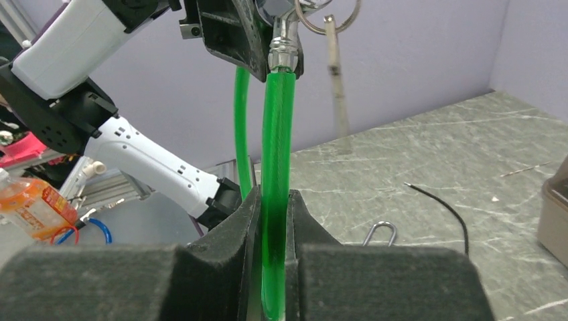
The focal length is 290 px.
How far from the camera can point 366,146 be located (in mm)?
730

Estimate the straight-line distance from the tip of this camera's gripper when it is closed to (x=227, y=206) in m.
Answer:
0.34

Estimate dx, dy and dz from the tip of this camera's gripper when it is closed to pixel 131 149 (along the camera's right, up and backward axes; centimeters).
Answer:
(-22.8, 3.3, -27.9)

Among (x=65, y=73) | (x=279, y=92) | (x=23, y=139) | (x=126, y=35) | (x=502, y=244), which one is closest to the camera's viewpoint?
(x=279, y=92)

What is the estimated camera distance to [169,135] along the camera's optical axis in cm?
73.7

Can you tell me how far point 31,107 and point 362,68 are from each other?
0.64m

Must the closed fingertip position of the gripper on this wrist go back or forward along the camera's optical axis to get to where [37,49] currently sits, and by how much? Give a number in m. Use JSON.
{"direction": "forward", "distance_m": 0.177}

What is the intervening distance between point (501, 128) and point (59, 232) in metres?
1.10

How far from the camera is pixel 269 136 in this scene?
0.11 metres

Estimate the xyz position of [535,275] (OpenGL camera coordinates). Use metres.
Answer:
(0.355, -0.168, -0.415)

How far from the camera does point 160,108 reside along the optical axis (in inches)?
27.24

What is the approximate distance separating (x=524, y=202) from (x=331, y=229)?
0.34 metres

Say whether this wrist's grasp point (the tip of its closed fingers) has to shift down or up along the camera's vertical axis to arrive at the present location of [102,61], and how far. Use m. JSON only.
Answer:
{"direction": "up", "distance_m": 0.133}

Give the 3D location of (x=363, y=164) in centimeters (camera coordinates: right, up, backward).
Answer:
(17.4, -1.2, -68.4)

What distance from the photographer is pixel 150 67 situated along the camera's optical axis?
25.01 inches

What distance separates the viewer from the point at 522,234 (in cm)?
46.6

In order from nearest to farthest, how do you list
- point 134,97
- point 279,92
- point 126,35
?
point 279,92, point 126,35, point 134,97

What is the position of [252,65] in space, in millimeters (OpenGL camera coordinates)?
(-21, 52, -161)

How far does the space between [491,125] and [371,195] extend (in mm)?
356

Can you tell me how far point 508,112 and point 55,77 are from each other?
0.90 m

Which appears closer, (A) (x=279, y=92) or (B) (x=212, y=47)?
(A) (x=279, y=92)

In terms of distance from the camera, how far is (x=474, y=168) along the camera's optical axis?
1.949 feet

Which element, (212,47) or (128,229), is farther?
(128,229)

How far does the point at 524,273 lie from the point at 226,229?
513 mm

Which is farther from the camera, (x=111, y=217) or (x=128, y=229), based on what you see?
(x=111, y=217)

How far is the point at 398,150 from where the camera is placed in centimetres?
69.3

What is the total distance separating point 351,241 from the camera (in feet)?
1.74
